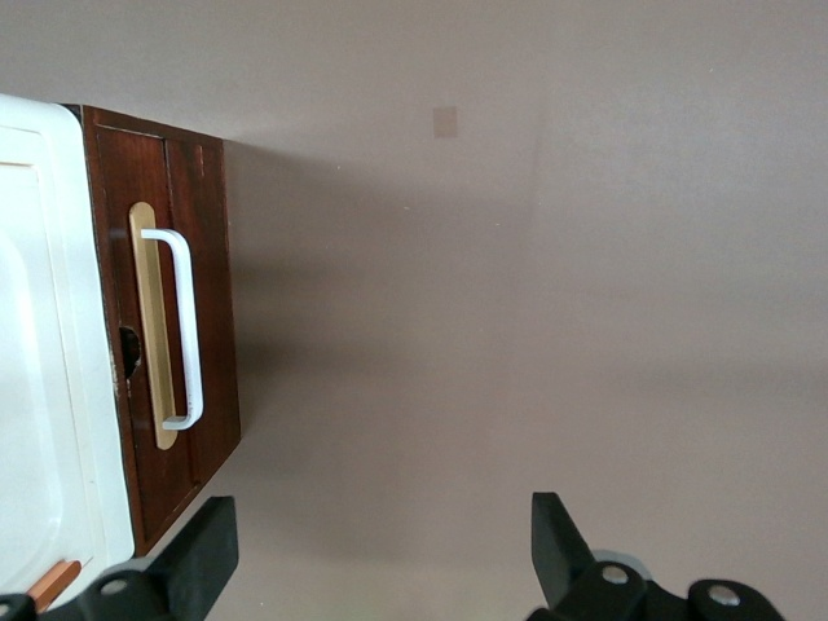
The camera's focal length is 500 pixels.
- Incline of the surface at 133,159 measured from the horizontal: 88°
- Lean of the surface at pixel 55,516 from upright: 4°
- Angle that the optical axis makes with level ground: 75°
